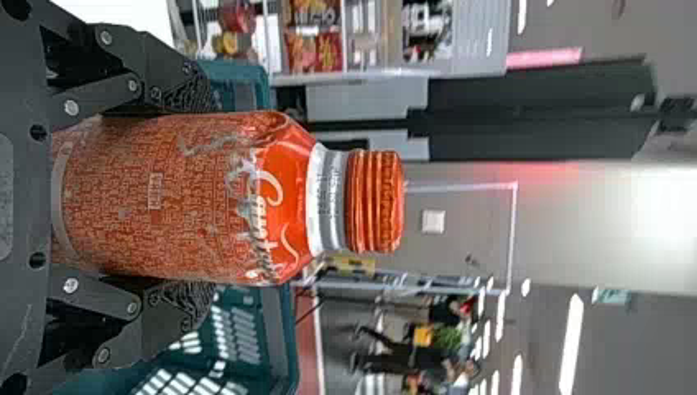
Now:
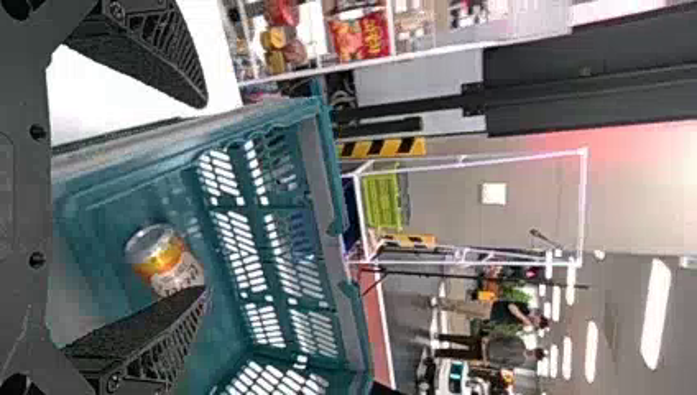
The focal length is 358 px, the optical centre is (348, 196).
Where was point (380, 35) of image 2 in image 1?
[334, 53]
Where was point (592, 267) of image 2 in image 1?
[519, 302]
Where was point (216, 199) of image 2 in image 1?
hidden
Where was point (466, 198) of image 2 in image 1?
[407, 227]
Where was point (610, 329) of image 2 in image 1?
[533, 366]
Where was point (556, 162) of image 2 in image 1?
[490, 194]
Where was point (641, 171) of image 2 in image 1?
[562, 208]
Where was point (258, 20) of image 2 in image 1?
[212, 27]
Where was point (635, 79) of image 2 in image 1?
[558, 118]
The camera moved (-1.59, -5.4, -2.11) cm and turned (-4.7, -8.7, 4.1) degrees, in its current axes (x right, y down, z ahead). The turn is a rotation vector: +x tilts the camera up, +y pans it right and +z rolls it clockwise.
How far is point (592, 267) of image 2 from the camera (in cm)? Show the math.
In image 1: (519, 302)
Lens distortion: small
Corrected for the turn = (519, 302) rotated by (4.7, 8.7, -4.1) degrees = (594, 264)
Disparity in y = 264 - 267 = -3 px, too small to triangulate
Depth ~ 486.3 cm
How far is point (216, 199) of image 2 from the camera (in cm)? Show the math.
In image 1: hidden, so can't triangulate
Depth ~ 57.1 cm
